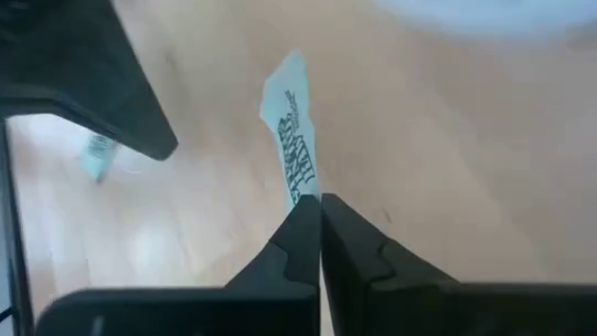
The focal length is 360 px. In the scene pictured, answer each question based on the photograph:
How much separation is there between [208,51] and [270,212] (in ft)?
0.332

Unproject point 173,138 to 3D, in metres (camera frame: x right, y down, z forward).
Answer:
(-0.061, -0.014, 0.172)

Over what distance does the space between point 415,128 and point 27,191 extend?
346mm

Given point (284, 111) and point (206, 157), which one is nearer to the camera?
point (284, 111)

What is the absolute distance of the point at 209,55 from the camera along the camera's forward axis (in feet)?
0.653

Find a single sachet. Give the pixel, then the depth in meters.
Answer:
[294, 145], 0.122 meters

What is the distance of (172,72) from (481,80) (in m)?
0.170

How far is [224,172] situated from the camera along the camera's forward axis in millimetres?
182

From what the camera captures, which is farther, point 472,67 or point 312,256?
point 472,67

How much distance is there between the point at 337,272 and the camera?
8.2cm

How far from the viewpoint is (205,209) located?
186 mm

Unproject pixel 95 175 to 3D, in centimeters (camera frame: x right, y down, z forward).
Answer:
(-14.7, 0.5, 25.1)

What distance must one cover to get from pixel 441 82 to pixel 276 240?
91mm

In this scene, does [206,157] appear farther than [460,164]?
Yes

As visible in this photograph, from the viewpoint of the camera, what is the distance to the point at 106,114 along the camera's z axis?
0.145 m

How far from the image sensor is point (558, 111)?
0.363ft

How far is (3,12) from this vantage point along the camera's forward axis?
117 mm

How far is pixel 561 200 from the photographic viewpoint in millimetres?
108
